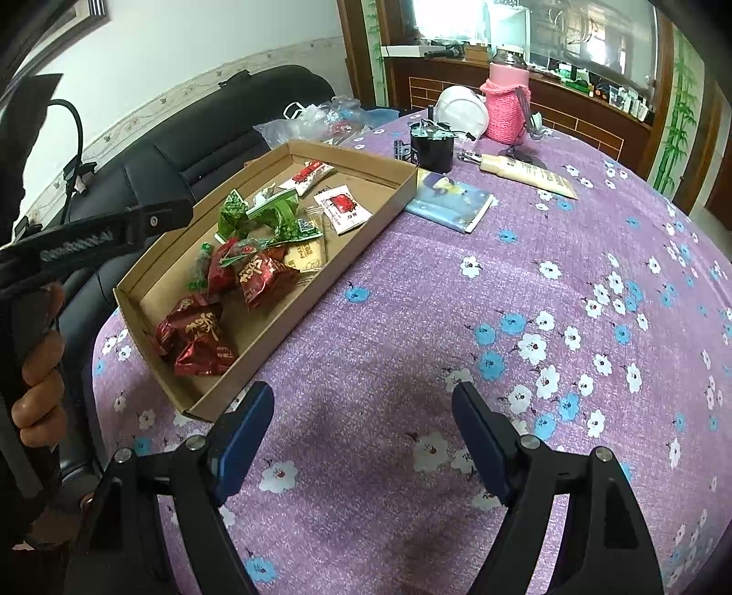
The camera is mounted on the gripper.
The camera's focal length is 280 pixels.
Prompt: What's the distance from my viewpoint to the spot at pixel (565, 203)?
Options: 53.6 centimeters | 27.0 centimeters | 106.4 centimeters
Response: 27.0 centimeters

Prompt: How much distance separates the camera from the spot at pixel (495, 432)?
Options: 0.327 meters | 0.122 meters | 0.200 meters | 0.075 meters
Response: 0.075 meters

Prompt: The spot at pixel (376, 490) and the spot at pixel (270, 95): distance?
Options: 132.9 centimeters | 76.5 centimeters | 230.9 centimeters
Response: 132.9 centimeters

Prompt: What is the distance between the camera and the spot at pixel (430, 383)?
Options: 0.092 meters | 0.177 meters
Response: 0.177 meters

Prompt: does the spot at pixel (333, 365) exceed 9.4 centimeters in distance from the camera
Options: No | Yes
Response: Yes

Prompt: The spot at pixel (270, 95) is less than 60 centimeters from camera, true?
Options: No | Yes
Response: No

